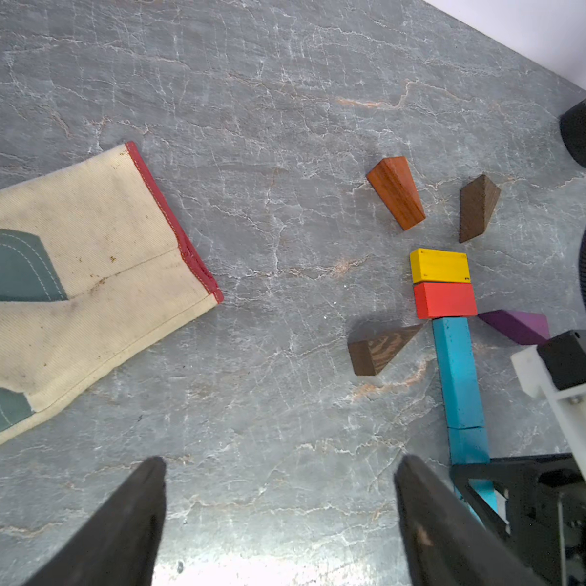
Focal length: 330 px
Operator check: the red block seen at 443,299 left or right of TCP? right
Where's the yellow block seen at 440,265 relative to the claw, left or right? right
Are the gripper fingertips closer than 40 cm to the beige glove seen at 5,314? yes
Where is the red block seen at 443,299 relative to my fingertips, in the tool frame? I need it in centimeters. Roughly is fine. right by 16 cm / down by 6 cm / forward by 21 cm
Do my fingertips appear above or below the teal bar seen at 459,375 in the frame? below
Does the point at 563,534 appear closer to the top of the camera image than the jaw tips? no
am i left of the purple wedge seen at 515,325 yes
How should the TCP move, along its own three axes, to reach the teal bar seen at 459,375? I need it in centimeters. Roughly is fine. right by 16 cm / down by 11 cm / forward by 17 cm
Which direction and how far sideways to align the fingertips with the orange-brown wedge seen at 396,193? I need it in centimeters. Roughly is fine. right by 11 cm
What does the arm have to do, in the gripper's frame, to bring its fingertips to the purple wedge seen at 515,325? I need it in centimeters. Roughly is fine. right by 24 cm / down by 9 cm / forward by 21 cm
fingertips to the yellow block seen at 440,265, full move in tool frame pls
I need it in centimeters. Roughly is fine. right by 16 cm / down by 4 cm / forward by 23 cm
